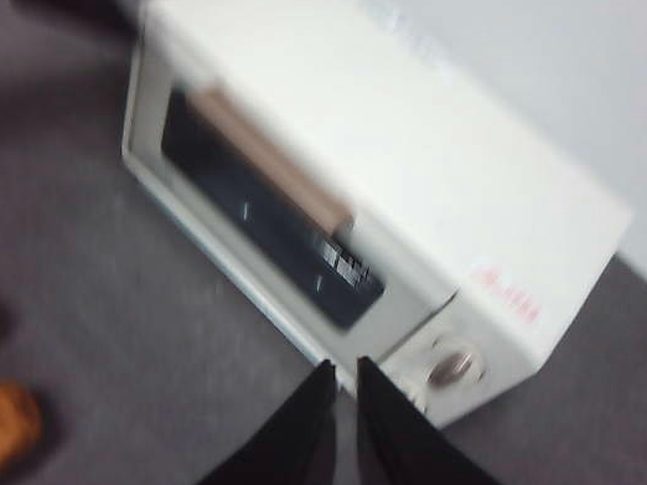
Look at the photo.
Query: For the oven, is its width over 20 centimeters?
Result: yep
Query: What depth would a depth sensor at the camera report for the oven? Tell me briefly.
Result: Somewhere near 39 centimeters.
